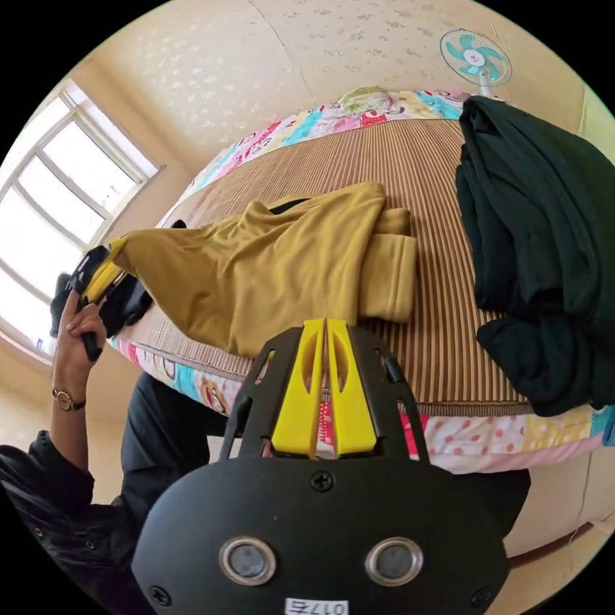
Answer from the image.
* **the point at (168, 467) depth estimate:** 29.7 cm.
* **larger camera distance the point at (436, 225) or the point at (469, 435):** The point at (436, 225).
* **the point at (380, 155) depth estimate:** 39.9 cm.
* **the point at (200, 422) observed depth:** 46.8 cm.
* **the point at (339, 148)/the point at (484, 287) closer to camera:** The point at (484, 287).
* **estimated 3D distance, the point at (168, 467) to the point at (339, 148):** 95.1 cm.
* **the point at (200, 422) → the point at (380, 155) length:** 85.7 cm.
